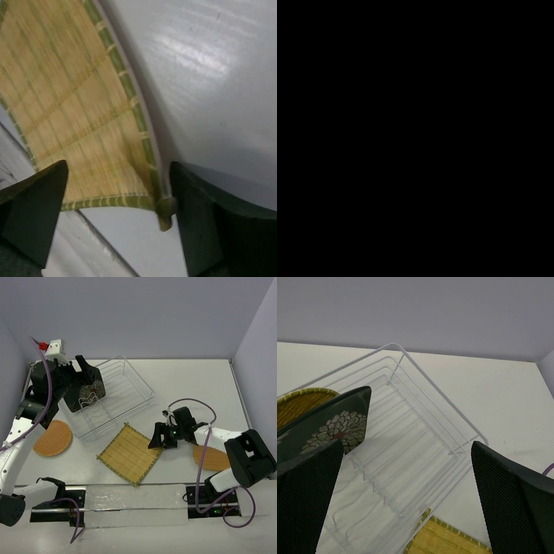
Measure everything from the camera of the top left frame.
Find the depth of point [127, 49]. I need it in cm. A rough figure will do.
Point [127, 49] has a depth from the camera of 14 centimeters.
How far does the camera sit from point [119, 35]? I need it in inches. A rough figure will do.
Point [119, 35] sits 5 inches from the camera.
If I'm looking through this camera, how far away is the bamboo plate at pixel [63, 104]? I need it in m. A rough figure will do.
In this image, the depth of the bamboo plate at pixel [63, 104] is roughly 0.20 meters.
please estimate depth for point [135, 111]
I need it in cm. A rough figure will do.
Measured from the camera, point [135, 111] is 13 centimeters away.
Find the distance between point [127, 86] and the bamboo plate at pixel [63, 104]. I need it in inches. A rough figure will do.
Point [127, 86] and the bamboo plate at pixel [63, 104] sit about 3 inches from each other.
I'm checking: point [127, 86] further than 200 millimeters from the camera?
no
